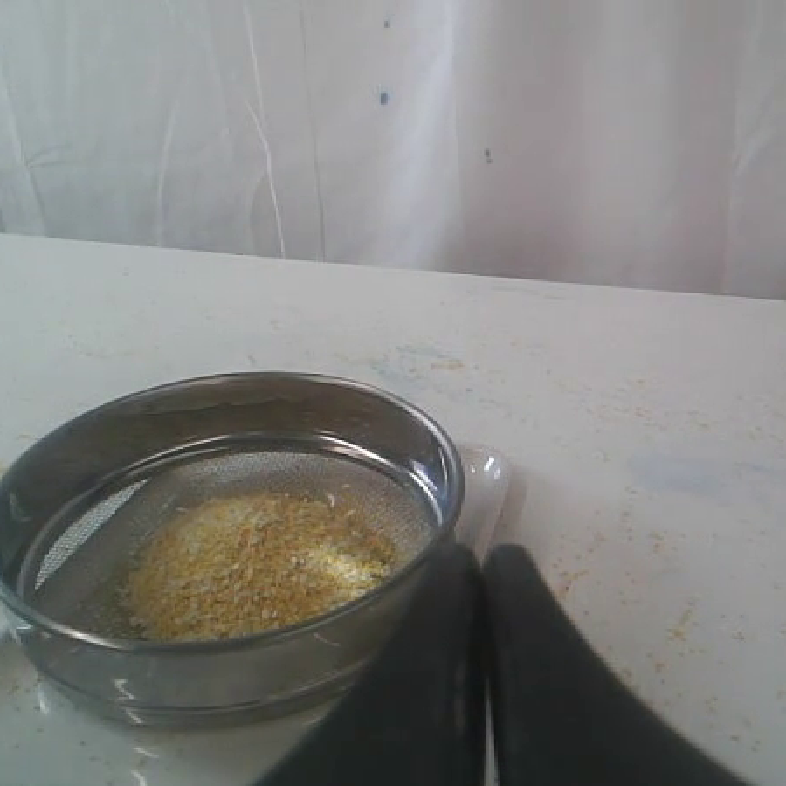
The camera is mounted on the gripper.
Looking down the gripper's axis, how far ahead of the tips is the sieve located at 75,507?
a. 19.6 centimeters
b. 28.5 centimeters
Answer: b
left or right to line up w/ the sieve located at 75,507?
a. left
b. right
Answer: a
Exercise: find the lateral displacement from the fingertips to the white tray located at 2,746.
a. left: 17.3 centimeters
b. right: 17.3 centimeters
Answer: a
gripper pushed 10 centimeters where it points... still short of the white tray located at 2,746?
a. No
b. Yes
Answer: b
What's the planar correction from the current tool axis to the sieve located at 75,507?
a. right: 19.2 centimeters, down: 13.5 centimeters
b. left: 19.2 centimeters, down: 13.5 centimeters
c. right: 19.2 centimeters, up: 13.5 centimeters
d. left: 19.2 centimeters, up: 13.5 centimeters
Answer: b
